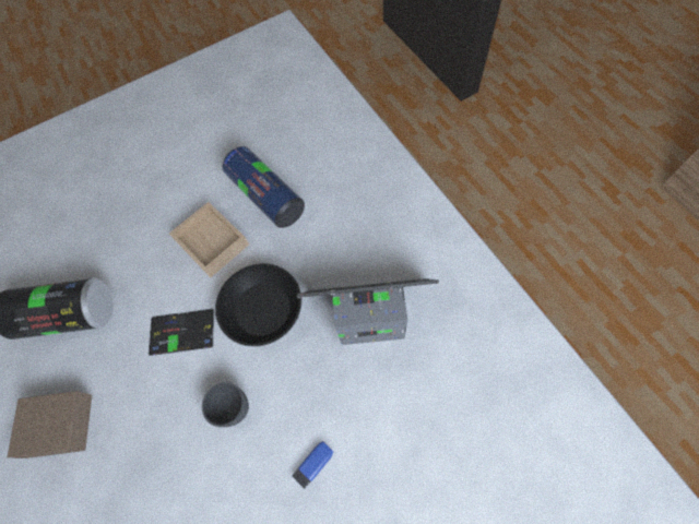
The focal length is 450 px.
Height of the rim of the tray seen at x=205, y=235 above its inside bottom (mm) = 17
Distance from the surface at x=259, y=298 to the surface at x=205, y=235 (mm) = 132
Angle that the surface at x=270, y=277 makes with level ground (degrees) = 51
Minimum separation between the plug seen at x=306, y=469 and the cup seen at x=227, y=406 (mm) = 85
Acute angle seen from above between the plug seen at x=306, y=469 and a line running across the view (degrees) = 49
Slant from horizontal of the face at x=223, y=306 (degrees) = 54
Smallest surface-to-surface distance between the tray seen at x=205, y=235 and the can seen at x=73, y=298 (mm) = 104
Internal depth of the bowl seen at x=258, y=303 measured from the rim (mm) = 22
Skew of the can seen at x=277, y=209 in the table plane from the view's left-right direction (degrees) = 48
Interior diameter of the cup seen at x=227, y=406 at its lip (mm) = 45
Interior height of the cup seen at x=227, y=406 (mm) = 33
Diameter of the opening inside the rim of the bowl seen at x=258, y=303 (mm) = 105
